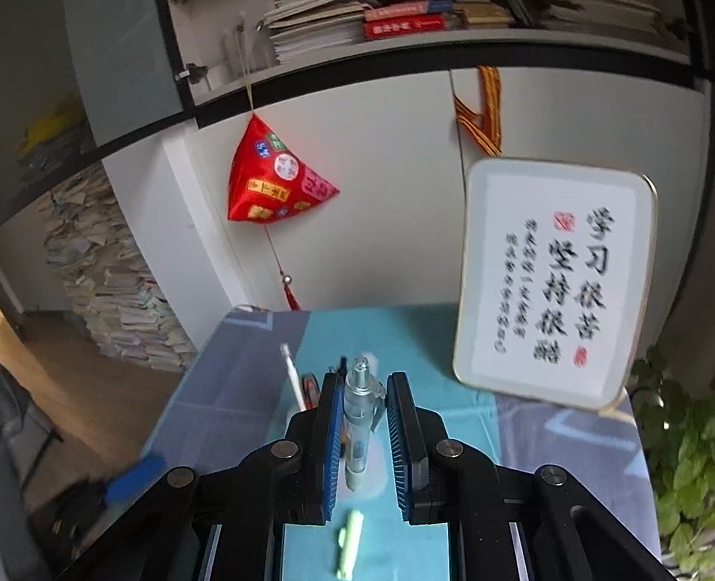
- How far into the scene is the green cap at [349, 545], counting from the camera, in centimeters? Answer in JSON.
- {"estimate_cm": 23.4}
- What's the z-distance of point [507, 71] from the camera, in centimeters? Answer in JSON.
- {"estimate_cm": 42.8}
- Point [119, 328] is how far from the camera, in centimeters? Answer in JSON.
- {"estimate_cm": 121.1}
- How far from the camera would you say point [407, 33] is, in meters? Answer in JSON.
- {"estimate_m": 0.441}
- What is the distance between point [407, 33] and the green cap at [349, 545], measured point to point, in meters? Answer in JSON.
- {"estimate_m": 0.674}
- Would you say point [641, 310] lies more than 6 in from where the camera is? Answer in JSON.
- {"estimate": true}
